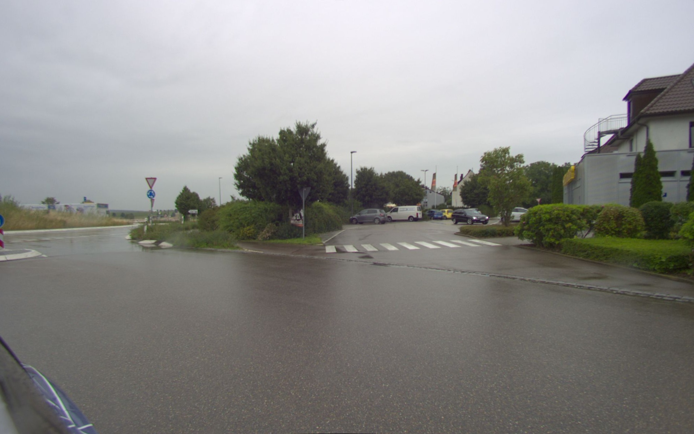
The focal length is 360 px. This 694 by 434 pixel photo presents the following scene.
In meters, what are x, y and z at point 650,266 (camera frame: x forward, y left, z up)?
(8.15, -6.99, -1.11)

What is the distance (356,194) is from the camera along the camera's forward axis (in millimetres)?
46221

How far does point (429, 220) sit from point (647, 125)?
2876 centimetres

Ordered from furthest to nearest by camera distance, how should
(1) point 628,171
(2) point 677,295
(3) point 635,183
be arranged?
(1) point 628,171 > (3) point 635,183 > (2) point 677,295

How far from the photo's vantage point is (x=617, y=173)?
18.4 m

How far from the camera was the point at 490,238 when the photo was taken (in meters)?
16.4

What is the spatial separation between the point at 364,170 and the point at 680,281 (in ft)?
130

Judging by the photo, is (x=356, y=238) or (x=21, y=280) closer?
(x=21, y=280)

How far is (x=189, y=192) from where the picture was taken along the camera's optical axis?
7107 cm

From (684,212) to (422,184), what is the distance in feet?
137

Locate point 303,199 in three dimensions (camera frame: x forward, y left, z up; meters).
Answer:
(18.74, 1.96, 0.80)

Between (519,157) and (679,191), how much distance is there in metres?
7.51

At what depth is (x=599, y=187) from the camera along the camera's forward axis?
18.7 meters

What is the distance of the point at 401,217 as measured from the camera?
45.7 metres

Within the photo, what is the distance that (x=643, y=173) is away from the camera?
51.3ft

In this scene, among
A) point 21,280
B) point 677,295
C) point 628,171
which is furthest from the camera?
point 628,171

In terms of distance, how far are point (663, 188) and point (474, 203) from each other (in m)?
42.0

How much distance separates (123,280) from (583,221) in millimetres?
13355

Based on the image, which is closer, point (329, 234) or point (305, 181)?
point (305, 181)

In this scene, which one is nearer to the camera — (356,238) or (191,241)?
(191,241)

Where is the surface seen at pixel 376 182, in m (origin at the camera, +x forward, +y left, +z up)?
(45.28, -4.35, 4.07)

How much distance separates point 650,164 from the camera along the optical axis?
1535 cm

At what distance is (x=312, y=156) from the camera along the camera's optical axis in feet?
63.6
